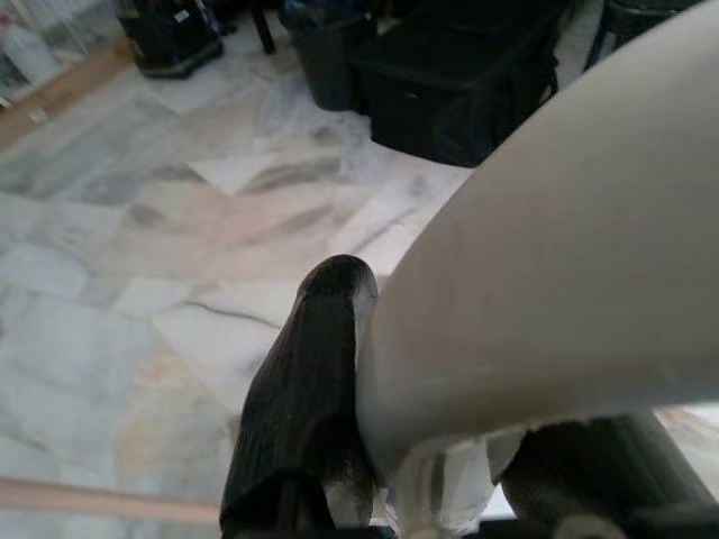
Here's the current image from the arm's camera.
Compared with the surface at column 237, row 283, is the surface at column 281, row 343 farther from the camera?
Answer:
No
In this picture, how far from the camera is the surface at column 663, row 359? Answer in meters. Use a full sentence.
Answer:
Measured from the camera, the surface at column 663, row 359 is 0.060 m away.
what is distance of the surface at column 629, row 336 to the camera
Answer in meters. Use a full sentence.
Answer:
From the look of it, the surface at column 629, row 336 is 0.059 m from the camera.
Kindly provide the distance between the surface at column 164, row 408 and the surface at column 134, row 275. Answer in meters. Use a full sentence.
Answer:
The surface at column 134, row 275 lies at a distance from the surface at column 164, row 408 of about 0.358 m.
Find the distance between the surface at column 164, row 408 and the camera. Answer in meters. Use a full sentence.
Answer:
The z-distance from the camera to the surface at column 164, row 408 is 0.843 m.
